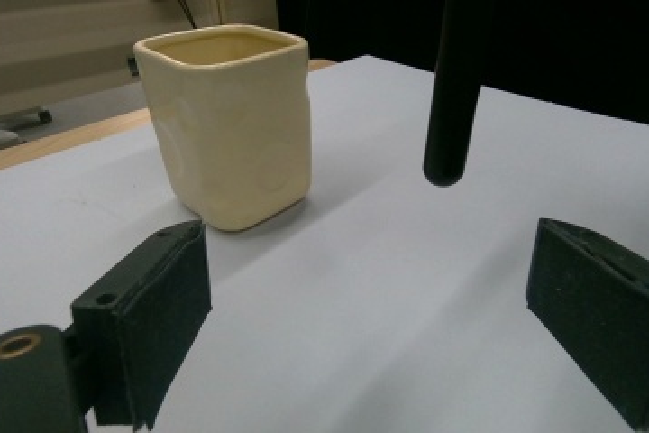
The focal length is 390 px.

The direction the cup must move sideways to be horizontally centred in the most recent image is right.
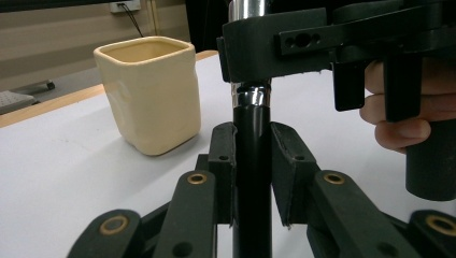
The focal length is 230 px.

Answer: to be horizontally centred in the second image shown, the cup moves right.
